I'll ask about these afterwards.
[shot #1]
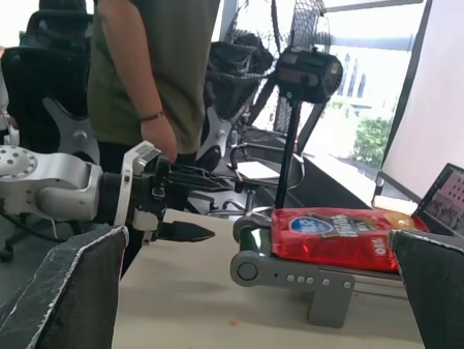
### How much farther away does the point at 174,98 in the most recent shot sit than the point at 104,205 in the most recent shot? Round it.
23 in.

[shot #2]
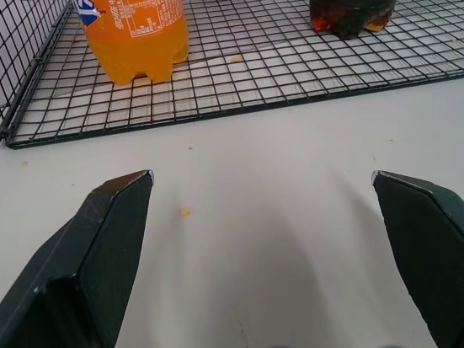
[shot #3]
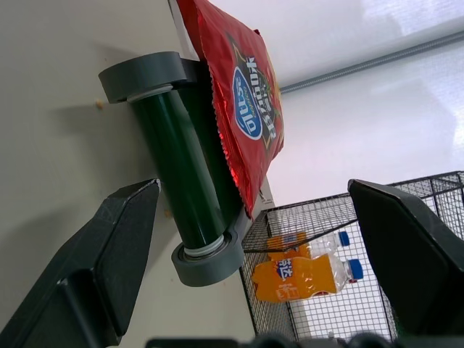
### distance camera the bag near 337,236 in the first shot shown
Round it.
17 in.

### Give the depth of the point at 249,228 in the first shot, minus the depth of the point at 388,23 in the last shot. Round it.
-10 in.

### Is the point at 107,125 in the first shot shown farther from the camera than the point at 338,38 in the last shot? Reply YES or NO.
YES.

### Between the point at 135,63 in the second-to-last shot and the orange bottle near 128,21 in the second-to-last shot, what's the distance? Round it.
1 in.

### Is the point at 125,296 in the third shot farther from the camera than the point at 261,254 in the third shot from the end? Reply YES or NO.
NO.

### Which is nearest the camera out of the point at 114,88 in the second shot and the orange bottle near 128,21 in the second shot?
The orange bottle near 128,21 in the second shot.

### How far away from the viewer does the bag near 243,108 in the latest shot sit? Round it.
7 in.

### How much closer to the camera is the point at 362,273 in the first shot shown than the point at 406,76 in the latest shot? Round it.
13 in.

